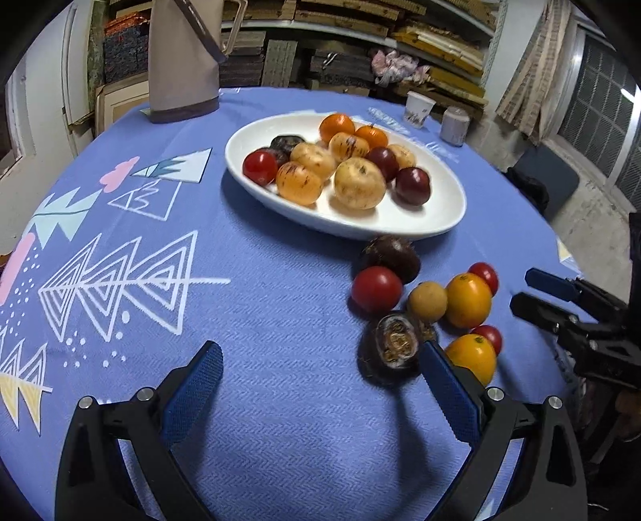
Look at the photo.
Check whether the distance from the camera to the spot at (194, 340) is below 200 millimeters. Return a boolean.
True
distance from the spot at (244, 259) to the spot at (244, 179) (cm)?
6.0 centimeters
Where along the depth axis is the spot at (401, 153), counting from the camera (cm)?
25.1 centimeters
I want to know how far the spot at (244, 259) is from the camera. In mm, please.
169 millimeters
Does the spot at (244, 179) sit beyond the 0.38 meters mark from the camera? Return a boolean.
False
